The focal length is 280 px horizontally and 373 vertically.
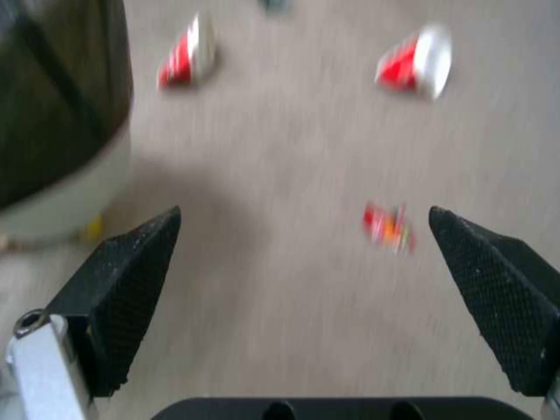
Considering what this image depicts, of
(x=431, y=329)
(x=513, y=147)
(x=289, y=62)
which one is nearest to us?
(x=431, y=329)

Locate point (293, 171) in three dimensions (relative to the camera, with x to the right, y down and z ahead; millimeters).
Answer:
(21, -44, 414)

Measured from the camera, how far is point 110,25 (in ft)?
0.675

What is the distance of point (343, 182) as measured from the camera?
15.78 inches

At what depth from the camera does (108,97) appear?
0.214m

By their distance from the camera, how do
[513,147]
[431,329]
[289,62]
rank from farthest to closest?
1. [289,62]
2. [513,147]
3. [431,329]

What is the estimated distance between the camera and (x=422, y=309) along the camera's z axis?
316mm

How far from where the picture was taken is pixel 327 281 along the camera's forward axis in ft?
1.105

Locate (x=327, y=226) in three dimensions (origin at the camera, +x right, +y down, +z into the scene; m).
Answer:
(0.063, 0.013, 0.370)

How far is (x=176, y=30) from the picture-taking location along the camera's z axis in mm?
611

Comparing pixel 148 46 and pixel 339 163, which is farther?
pixel 148 46

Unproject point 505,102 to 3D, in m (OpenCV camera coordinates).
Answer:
(0.368, -0.134, 0.454)

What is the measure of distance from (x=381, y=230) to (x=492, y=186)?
0.169 metres

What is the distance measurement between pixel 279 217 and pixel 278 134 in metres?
0.119

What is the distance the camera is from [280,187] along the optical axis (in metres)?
0.403

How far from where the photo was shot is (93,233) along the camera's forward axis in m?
0.388

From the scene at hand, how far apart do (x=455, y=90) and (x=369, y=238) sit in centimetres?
28.2

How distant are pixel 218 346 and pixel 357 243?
190mm

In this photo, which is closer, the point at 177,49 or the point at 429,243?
the point at 429,243

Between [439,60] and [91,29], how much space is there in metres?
0.506

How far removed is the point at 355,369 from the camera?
0.293 meters

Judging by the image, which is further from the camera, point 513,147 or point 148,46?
point 148,46

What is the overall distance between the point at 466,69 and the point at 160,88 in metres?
0.551
